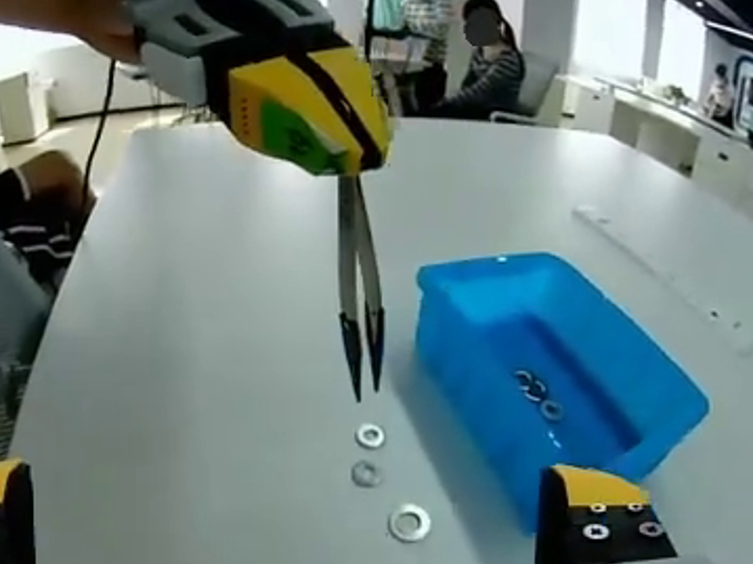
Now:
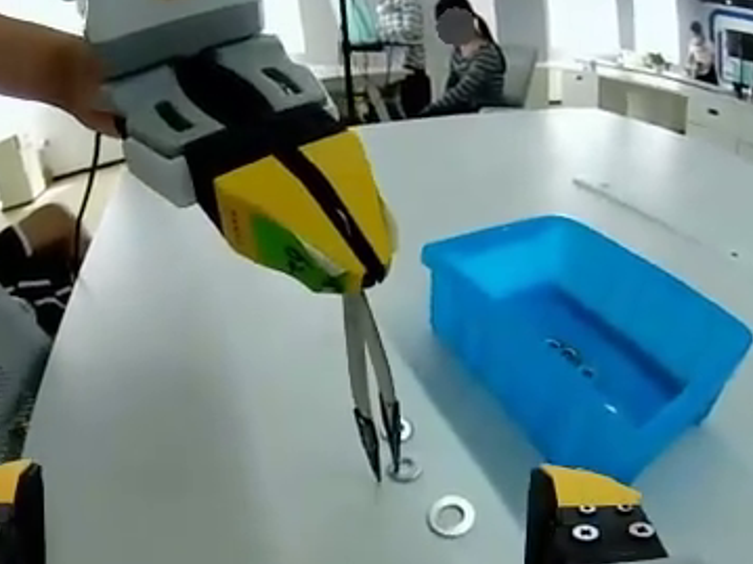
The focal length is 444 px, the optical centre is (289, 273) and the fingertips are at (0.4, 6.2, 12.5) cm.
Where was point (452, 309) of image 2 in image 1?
[436, 330]
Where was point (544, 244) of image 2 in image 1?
[531, 280]
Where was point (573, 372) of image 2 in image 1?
[538, 406]
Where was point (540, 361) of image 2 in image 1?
[509, 391]
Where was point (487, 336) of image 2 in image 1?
[464, 360]
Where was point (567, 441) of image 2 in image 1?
[522, 471]
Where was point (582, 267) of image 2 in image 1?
[562, 307]
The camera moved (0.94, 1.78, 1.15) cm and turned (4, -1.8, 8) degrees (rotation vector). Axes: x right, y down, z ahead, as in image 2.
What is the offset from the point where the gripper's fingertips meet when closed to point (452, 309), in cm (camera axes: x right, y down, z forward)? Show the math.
Match in image 1: (436, 330)
Lens distortion: small
With the camera's turn undone = (436, 330) rotated by (-4, 1.8, -8) degrees = (462, 340)
Parallax in y = 340 - 309 = 31 px
Pixels from centre = 340 - 273 = 67 px
Depth = (focal length * move down - pixels from centre * move ahead) / parallax = (444 * 1.78 - 67 * 1.15) / 31 = (790.32 - 77.05) / 31 = 713.27 / 31 = 23.0 cm
Right of the camera: about 8.9 cm
Down from the camera: about 2.0 cm
From the fingertips = (right, down, depth) - fingertips = (8.9, 2.0, 23.0) - (0.4, 6.2, 12.5) = (8.5, -4.2, 10.5) cm
Between the fingers? no
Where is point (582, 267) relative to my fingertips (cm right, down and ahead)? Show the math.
Match in image 1: (562, 307)
Lens distortion: large, but it has little effect on this depth
With the camera's turn undone = (562, 307) rotated by (-4, 1.8, -8) degrees = (587, 299)
Parallax in y = 299 - 267 = 32 px
Pixels from centre = 299 - 273 = 26 px
Depth = (focal length * move down - pixels from centre * move ahead) / parallax = (444 * 1.78 - 26 * 1.15) / 32 = (790.32 - 29.9) / 32 = 760.42 / 32 = 23.8 cm
Right of the camera: about 18.6 cm
Down from the camera: about -0.4 cm
From the fingertips = (right, down, depth) - fingertips = (18.6, -0.4, 23.8) - (0.4, 6.2, 12.5) = (18.2, -6.6, 11.3) cm
Between the fingers? no
